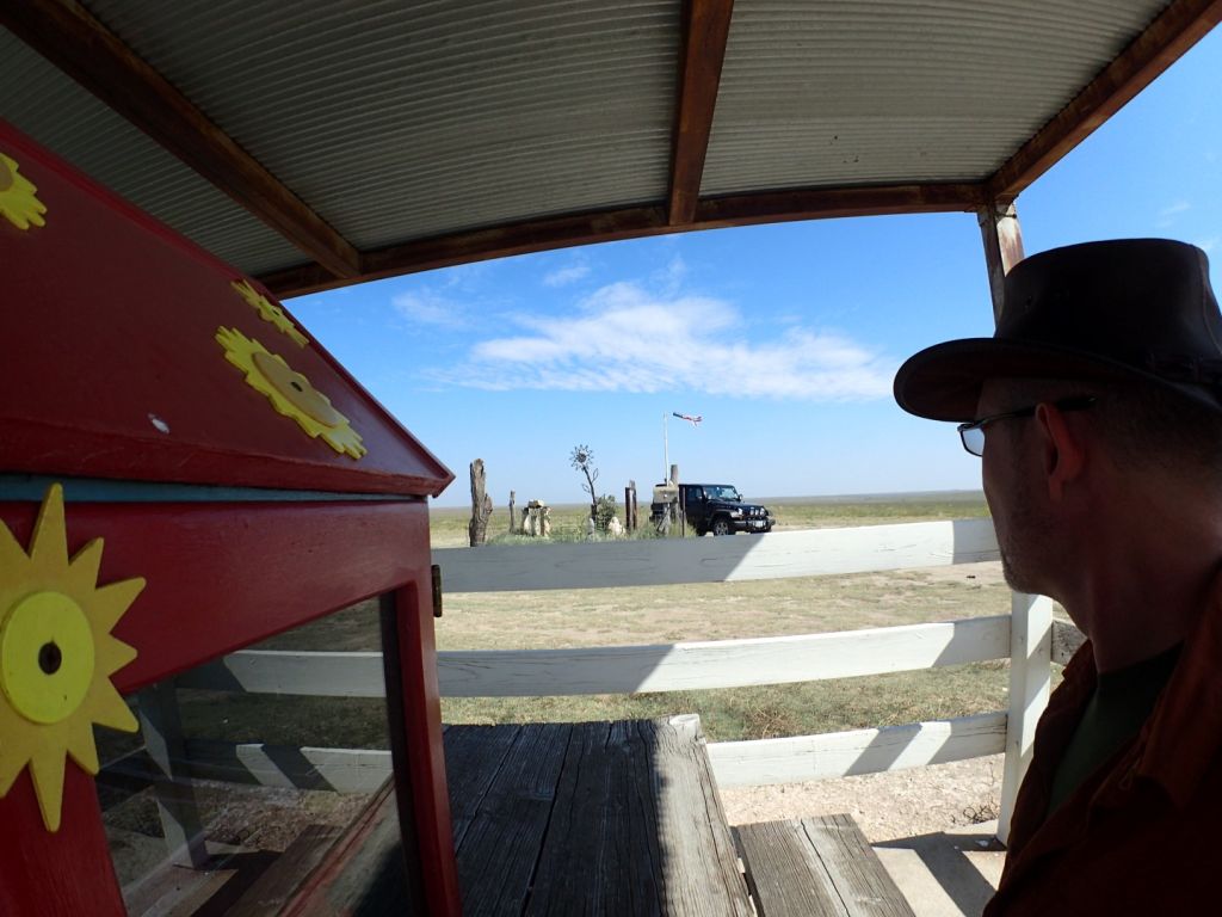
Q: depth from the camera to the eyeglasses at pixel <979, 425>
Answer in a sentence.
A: The eyeglasses at pixel <979, 425> has a depth from the camera of 64.6 cm.
